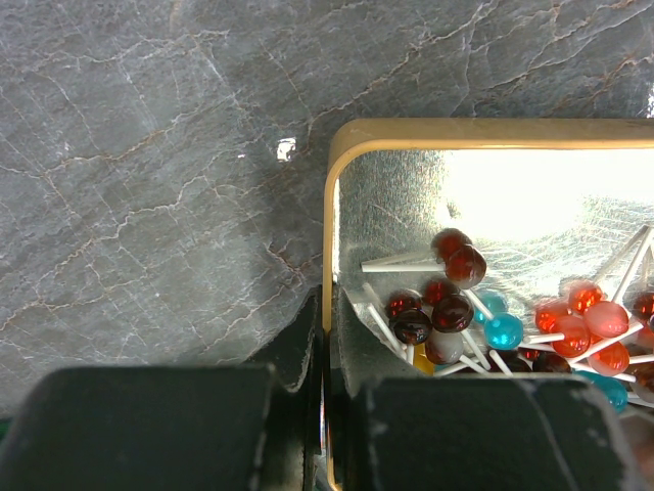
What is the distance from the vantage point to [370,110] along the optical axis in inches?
5.34

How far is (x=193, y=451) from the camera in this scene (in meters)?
0.030

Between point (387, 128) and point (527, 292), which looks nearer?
point (387, 128)

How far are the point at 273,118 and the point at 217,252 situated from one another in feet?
0.178

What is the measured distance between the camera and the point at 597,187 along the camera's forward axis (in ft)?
0.463

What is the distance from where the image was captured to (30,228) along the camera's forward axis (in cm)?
15.0

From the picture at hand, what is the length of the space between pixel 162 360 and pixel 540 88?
178 mm

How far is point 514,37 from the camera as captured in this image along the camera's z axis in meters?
0.128

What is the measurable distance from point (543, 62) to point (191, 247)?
0.139m

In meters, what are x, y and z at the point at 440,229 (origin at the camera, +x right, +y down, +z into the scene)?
(0.040, -0.006, 0.148)

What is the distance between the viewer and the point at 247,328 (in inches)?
6.48

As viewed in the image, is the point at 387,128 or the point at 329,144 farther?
the point at 329,144

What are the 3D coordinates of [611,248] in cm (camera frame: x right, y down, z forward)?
(10.5, 0.0, 14.9)

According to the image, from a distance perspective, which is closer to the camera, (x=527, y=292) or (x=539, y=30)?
(x=539, y=30)

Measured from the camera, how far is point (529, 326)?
0.160 meters

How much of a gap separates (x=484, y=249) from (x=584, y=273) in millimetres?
41

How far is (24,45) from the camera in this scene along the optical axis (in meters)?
0.129

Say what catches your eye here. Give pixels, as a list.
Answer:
- gold tin [329,205]
